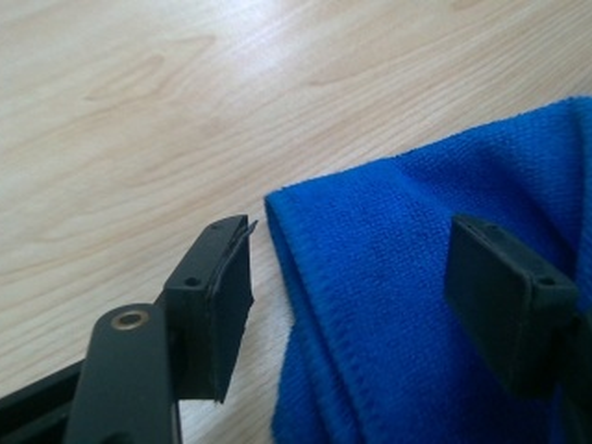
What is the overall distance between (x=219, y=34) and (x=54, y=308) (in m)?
0.133

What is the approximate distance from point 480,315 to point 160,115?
0.446 ft

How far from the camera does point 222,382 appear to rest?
7.6cm

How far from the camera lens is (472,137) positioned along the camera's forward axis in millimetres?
103

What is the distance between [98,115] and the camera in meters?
0.160

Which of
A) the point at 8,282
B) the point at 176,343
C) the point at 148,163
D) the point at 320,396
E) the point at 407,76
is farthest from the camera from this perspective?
the point at 407,76

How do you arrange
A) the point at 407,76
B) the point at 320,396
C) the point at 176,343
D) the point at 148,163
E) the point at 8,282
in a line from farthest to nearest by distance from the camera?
the point at 407,76 → the point at 148,163 → the point at 8,282 → the point at 320,396 → the point at 176,343

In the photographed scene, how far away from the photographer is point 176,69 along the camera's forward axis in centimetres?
17.3

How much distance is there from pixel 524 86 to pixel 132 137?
6.55 inches

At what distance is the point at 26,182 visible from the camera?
0.478ft

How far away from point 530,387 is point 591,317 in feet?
0.055

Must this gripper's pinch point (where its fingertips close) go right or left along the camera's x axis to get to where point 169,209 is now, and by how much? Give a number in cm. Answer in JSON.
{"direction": "left", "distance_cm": 5.7}

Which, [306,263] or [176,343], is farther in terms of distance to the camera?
[306,263]

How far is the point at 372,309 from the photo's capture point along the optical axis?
108 mm

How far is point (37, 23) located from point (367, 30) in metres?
0.151

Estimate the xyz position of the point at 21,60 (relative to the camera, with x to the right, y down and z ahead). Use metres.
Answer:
(-0.117, -0.069, 0.174)

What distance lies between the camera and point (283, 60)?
17.7 cm

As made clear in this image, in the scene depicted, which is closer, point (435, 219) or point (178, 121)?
point (435, 219)

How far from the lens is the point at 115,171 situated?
148 millimetres

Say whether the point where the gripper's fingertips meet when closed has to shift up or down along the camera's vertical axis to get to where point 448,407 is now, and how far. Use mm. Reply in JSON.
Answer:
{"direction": "down", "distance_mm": 32}

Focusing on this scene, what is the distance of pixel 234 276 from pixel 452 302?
49mm

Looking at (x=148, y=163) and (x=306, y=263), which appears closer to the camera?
(x=306, y=263)

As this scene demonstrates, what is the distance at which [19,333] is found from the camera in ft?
0.397

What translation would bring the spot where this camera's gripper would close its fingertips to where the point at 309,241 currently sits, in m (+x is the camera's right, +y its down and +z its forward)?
(-0.010, -0.003, -0.015)

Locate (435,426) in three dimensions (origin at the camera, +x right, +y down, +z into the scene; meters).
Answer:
(0.030, 0.043, 0.083)

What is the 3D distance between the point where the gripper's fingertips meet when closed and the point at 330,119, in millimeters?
69

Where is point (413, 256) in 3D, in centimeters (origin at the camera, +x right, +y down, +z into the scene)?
(2.9, 0.8, 9.9)
